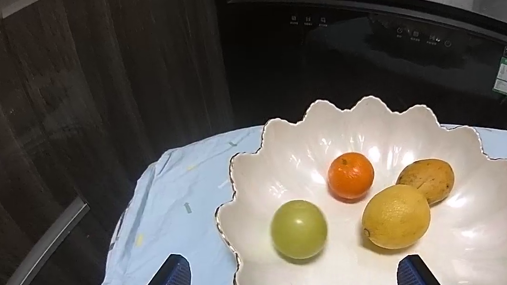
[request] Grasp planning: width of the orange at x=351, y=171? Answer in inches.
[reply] About 1.8 inches.
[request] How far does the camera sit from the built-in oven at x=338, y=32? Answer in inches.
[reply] About 18.2 inches.
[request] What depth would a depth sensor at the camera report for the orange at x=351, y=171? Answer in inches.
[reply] About 11.1 inches.
